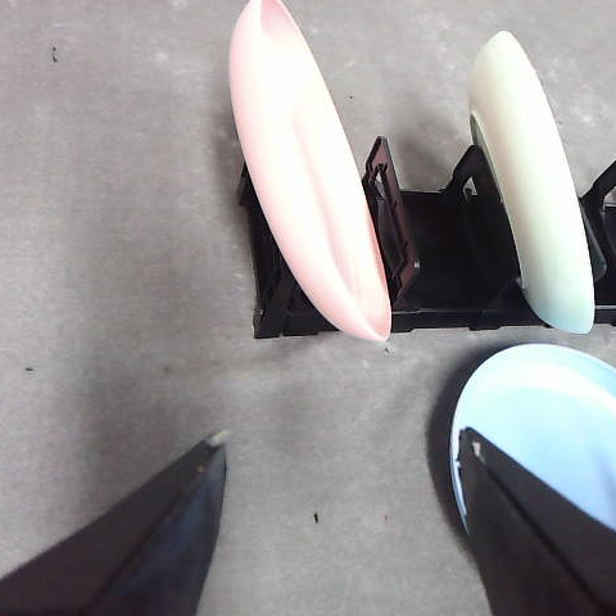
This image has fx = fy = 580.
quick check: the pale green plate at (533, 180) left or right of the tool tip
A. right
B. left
A
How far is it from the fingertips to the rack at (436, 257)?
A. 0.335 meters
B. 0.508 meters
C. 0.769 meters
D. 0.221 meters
A
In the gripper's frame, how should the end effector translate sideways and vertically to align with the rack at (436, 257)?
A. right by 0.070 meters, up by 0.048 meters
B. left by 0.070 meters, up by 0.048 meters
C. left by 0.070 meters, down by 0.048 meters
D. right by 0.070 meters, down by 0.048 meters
D
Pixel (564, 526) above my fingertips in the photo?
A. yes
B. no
B
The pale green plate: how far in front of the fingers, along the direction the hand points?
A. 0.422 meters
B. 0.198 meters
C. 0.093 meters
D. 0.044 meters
B
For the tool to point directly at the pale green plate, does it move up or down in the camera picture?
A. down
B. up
B
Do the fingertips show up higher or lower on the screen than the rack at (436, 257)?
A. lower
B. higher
A
